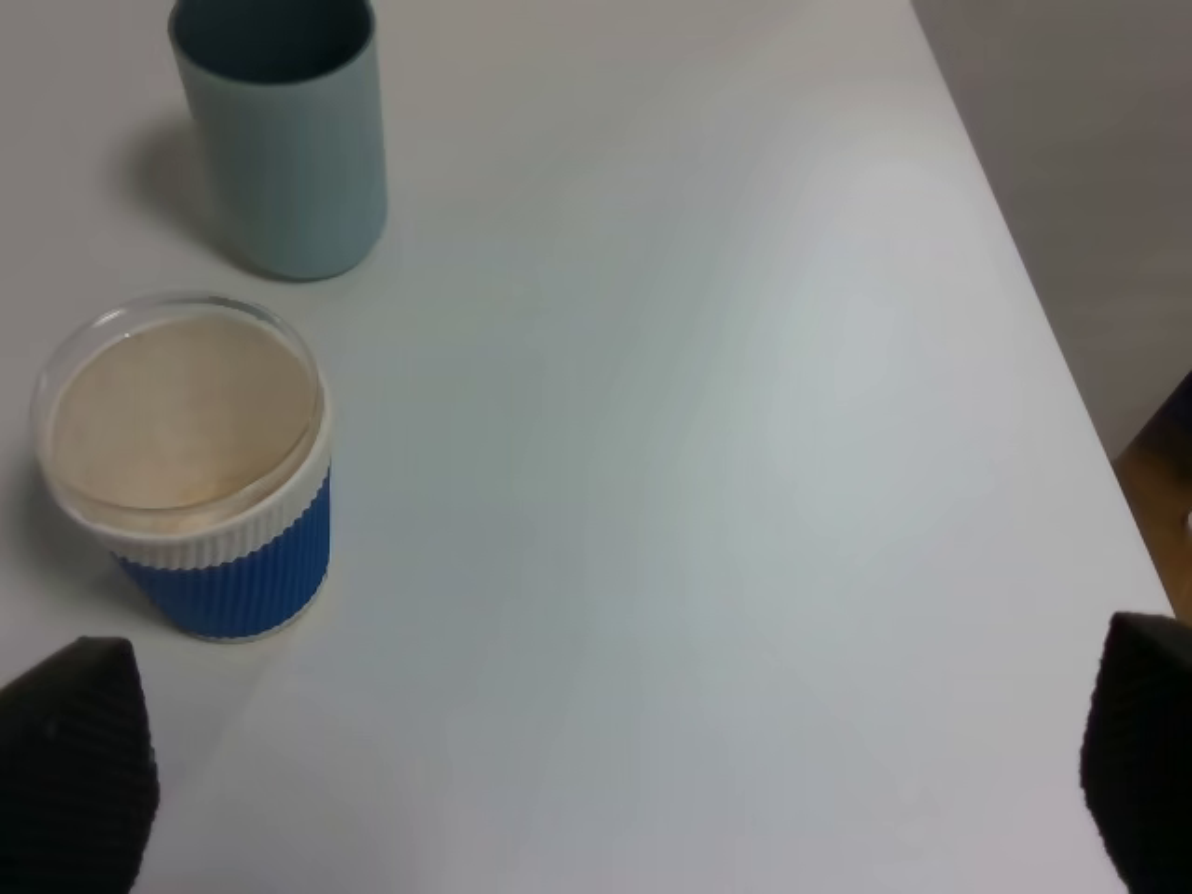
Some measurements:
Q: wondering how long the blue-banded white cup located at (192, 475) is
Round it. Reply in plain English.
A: In real life, the blue-banded white cup located at (192, 475) is about 10 cm long.
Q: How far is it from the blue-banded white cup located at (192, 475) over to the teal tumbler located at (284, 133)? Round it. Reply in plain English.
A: The distance separating the blue-banded white cup located at (192, 475) and the teal tumbler located at (284, 133) is roughly 12 cm.
